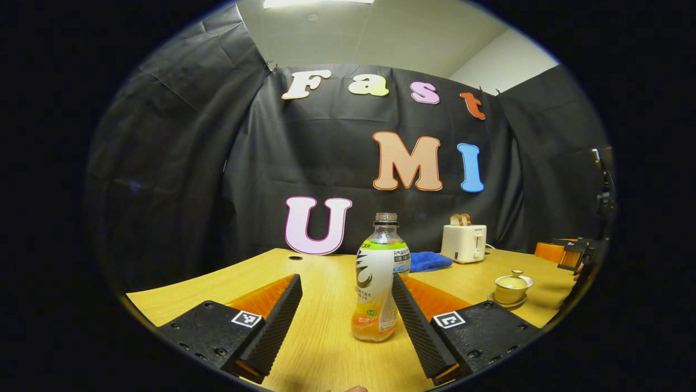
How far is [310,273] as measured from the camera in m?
0.505

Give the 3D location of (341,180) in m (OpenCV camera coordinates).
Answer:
(-0.031, -0.082, 0.852)

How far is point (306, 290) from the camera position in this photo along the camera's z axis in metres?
0.370

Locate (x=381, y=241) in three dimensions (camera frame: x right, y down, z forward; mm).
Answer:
(36, 55, 180)

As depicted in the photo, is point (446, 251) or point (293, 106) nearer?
point (446, 251)

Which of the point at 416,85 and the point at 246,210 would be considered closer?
the point at 246,210

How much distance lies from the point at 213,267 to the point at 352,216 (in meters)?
0.743

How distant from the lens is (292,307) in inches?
4.19

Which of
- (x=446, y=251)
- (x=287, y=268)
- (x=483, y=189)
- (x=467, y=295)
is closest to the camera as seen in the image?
(x=467, y=295)

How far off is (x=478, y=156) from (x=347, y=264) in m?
0.998

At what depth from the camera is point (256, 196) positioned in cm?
79.2

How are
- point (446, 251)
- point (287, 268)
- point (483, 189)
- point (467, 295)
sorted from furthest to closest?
1. point (483, 189)
2. point (446, 251)
3. point (287, 268)
4. point (467, 295)

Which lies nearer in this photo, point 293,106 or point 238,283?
point 238,283

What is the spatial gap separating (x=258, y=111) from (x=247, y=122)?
10.9cm

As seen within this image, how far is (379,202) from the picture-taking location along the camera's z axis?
2.745ft

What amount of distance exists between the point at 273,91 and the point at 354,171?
31.14 inches

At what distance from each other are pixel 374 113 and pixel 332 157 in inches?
14.33

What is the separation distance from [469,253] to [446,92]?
115.1 centimetres

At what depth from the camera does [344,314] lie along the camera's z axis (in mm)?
268

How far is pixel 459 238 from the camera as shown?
60.3cm

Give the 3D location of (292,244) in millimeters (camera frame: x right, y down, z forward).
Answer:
(-261, 255, 782)

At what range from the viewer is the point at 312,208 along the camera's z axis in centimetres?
83.9

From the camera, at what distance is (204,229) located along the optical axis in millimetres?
573
